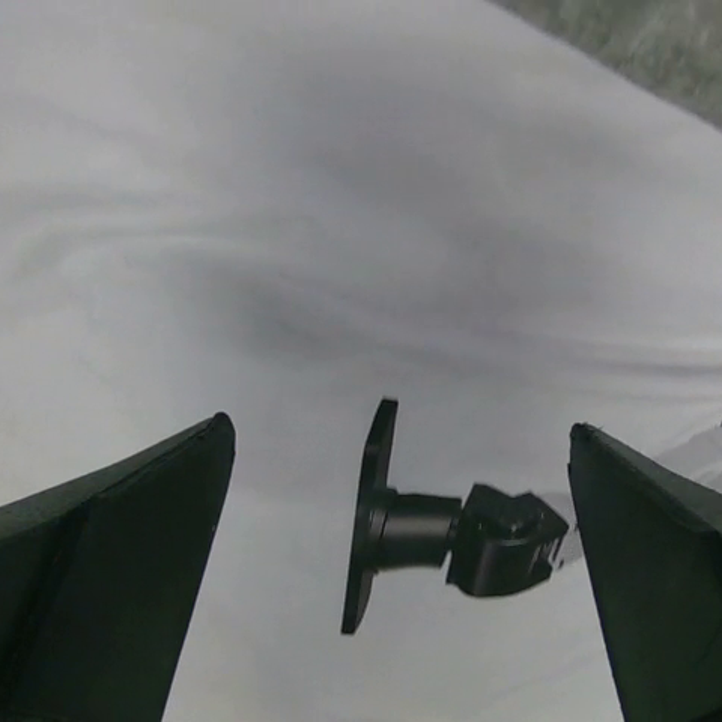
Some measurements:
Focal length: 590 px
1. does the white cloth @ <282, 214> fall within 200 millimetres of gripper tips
Yes.
